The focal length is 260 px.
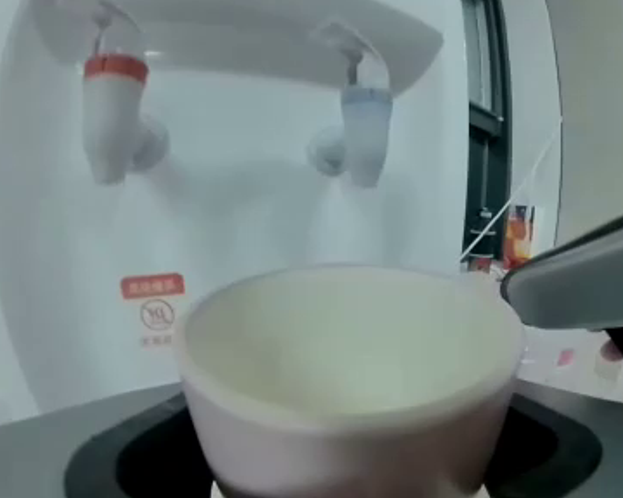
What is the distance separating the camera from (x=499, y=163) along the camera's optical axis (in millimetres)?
1009

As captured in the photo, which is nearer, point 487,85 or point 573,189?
point 573,189

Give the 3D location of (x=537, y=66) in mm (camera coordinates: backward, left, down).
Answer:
(-761, -967, -828)

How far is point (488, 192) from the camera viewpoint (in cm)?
107.4

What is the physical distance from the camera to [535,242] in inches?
30.52

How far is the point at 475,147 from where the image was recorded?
109.6 cm

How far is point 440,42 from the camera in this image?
12.9cm

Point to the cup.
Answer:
(345, 383)

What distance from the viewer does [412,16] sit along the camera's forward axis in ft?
0.39

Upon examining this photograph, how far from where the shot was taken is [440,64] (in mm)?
135

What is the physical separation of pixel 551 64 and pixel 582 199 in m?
0.61

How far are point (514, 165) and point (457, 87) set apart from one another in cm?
118.7

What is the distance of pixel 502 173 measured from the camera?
3.282ft

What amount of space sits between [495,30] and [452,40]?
56.25 inches

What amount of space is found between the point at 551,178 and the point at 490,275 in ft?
2.39

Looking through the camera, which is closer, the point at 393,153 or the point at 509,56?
the point at 393,153

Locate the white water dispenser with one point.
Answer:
(224, 37)

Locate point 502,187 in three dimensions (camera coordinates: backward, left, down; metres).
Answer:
(-1.009, -0.881, -0.295)
